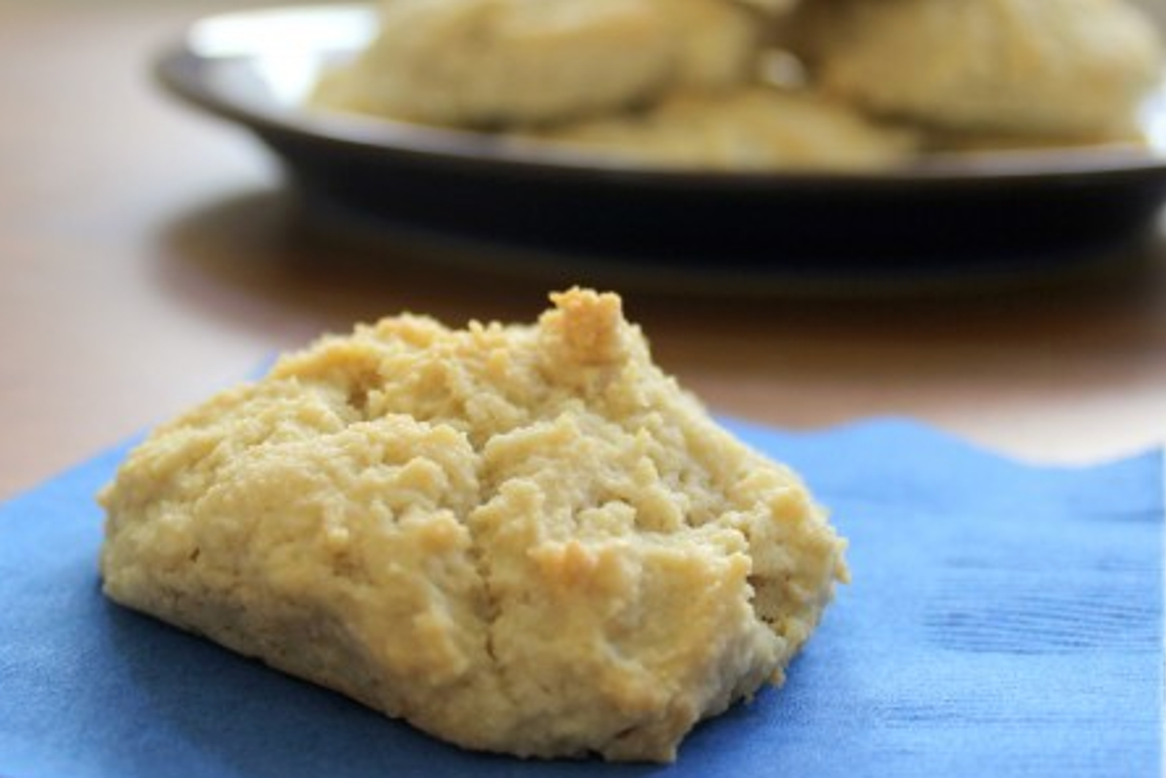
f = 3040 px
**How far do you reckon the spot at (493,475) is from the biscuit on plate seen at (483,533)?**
Around 9 millimetres

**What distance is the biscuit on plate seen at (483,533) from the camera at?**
Around 307 millimetres

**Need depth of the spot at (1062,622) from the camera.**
Around 328 millimetres

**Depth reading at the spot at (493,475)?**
Around 314 millimetres

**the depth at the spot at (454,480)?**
Around 311 millimetres

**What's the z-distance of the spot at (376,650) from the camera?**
Around 294 millimetres

